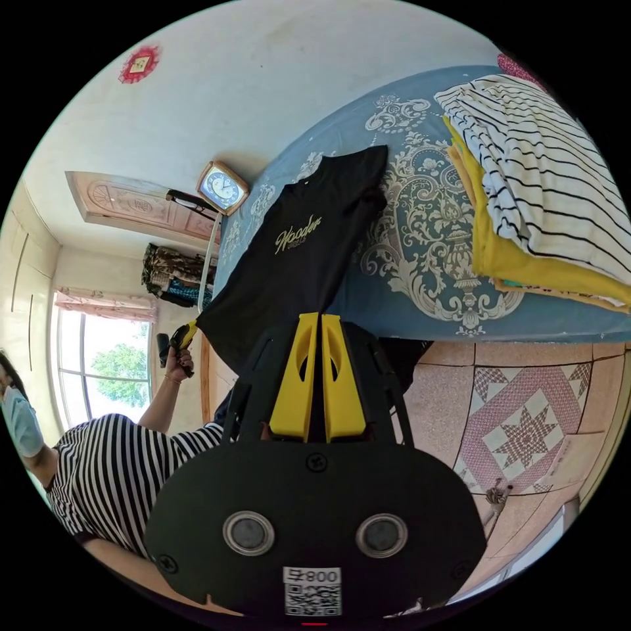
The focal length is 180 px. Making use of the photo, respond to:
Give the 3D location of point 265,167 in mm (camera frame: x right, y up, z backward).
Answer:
(-345, 1000, -922)

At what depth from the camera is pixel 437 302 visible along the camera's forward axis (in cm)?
26.6

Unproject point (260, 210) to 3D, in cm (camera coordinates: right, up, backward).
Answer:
(-30.3, 58.4, -83.8)

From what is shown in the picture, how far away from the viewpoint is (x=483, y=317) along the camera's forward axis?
0.723 ft

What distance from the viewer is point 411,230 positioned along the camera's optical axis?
0.31 m

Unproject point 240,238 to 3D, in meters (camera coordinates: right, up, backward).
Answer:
(-0.466, 0.494, -0.977)

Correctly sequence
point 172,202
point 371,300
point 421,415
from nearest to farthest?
point 371,300 < point 421,415 < point 172,202

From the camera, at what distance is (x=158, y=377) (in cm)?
247.8

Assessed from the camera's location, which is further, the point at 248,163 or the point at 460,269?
the point at 248,163

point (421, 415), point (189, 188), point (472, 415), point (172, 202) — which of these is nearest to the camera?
point (472, 415)

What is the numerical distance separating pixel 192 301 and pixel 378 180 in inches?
124.35

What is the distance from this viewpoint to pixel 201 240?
207.6cm

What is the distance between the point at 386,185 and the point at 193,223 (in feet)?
7.21

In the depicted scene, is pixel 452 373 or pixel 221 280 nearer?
pixel 452 373

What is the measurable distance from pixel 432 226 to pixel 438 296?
0.450 ft

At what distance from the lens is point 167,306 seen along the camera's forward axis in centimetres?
261.2

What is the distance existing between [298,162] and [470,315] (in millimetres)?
886

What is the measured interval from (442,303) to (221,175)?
1422 millimetres

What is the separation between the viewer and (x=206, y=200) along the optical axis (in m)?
1.11

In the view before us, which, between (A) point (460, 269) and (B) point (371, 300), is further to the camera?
(B) point (371, 300)

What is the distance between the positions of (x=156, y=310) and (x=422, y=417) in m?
3.80

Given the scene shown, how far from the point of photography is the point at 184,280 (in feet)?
7.14

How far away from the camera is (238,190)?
1012mm
